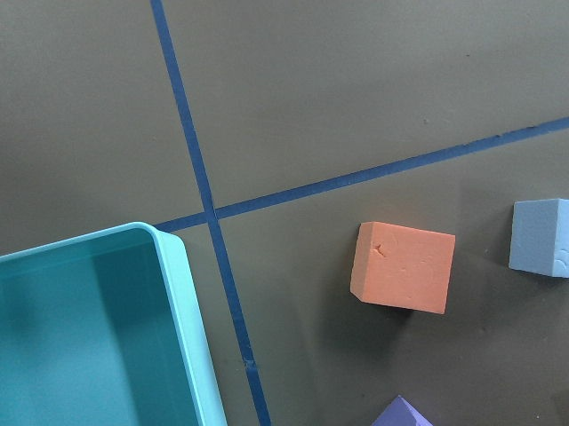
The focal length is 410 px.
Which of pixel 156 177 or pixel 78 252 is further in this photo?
pixel 156 177

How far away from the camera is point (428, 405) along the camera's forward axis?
362 millimetres

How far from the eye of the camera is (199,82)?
36.6 cm

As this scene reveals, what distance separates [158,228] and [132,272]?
0.044 meters

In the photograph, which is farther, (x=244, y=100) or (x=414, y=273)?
(x=244, y=100)

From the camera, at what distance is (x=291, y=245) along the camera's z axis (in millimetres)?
364

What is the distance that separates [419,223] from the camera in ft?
1.204

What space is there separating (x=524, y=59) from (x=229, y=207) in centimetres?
29.7

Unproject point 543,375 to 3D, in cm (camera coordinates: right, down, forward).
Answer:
(22.9, 14.3, 36.5)

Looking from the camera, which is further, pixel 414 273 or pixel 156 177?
pixel 156 177

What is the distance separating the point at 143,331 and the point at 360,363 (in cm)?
19.0

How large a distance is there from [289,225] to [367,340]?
0.399 feet

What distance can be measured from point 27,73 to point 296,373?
1.165 ft

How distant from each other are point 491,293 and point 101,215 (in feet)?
1.147

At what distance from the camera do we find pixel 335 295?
0.363 metres

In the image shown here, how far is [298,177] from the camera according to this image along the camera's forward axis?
0.366m

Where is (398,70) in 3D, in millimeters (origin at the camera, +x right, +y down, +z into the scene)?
(102, -130, 370)

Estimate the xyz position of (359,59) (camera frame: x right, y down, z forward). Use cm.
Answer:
(6.7, -14.0, 37.0)

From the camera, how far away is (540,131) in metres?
0.371

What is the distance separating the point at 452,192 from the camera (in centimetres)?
36.8

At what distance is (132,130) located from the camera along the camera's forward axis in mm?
364
